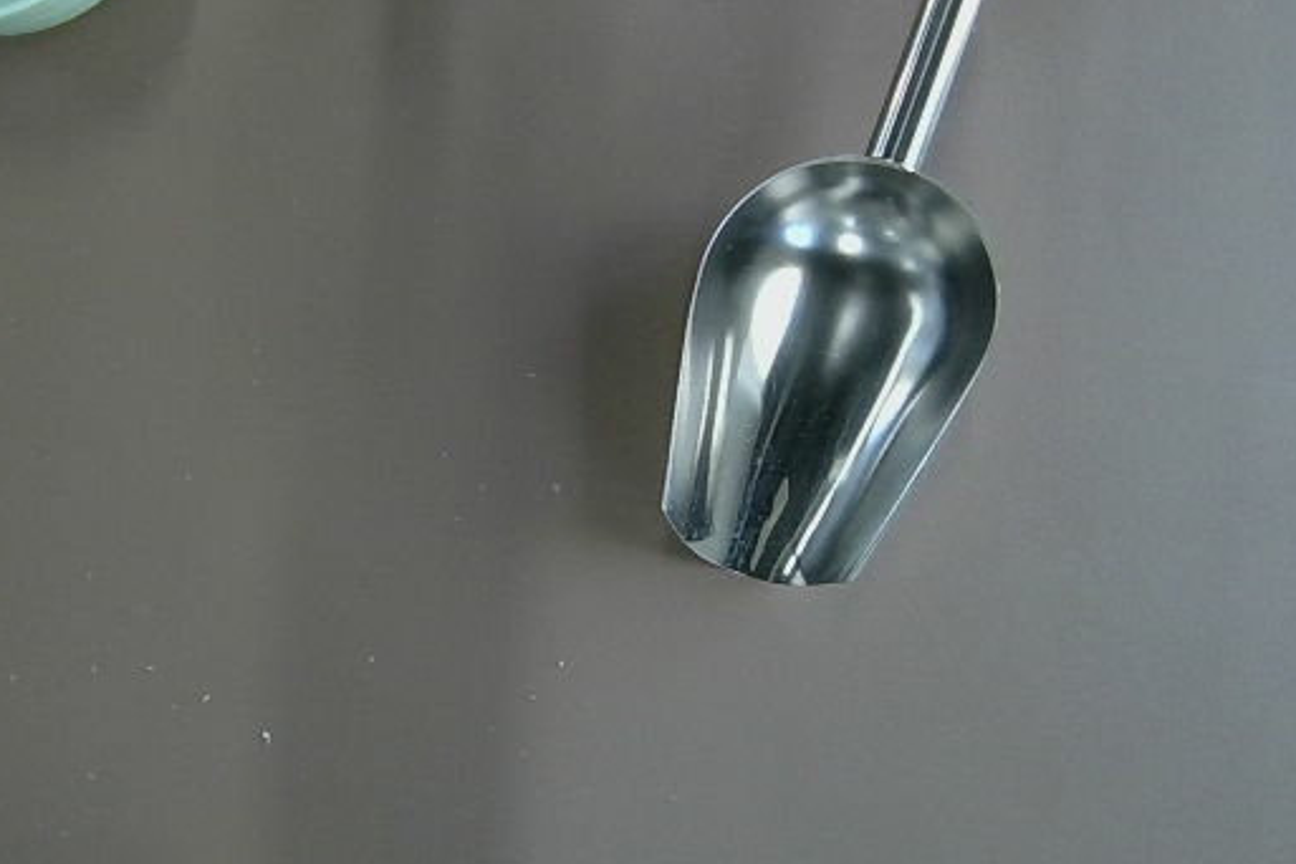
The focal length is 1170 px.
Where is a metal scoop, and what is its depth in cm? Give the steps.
Location: (842, 317)
Edges: (772, 180), (994, 291)
Apparent size = √((994 - 772)² + (291 - 180)²) = 248 px
Real size ≈ 8.1 cm
Distance = focal length · real size / apparent size = 1170 · 8.1 / 248 = 38.2 cm
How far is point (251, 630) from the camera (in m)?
0.44
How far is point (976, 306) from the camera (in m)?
0.39
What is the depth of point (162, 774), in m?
0.44
